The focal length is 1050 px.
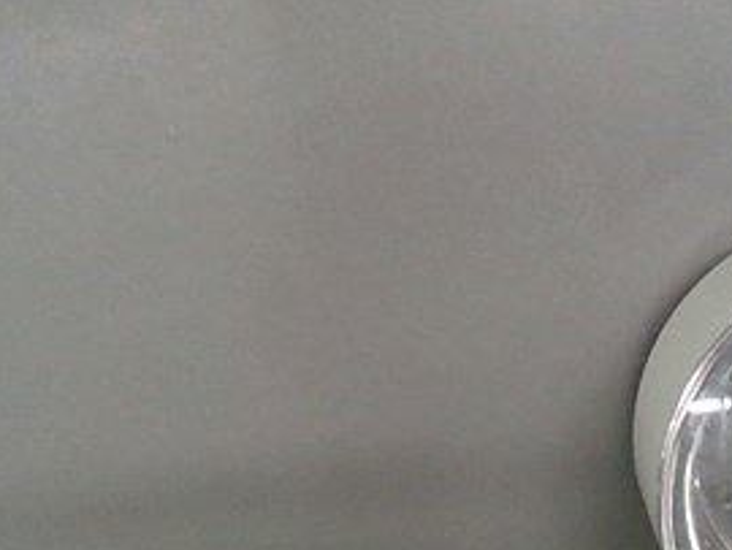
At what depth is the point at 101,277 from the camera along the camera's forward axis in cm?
65.3

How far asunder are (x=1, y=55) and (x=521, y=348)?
13.86 inches

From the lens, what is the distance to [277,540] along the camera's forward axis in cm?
65.8

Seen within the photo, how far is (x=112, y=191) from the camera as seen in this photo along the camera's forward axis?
0.644 meters

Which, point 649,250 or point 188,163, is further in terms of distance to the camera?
point 188,163

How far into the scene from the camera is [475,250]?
0.610 meters

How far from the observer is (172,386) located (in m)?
0.655

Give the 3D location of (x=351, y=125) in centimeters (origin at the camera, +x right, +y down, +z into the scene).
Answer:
(-0.7, -8.6, 61.3)

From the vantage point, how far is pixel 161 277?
2.121 feet

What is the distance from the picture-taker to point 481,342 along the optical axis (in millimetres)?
617

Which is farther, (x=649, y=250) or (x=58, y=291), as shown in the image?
(x=58, y=291)

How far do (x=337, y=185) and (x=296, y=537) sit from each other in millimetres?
220

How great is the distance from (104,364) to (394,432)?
0.183 metres

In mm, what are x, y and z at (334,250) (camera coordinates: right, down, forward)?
(-17, -14, 625)

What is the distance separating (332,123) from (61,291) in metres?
0.197

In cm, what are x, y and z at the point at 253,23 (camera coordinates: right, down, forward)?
(-6.3, -14.4, 61.5)

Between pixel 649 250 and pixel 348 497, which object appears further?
pixel 348 497

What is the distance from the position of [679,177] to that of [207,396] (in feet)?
1.019

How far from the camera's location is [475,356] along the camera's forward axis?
61.9cm

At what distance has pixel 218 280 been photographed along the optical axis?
0.640m

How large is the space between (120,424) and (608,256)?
12.43 inches
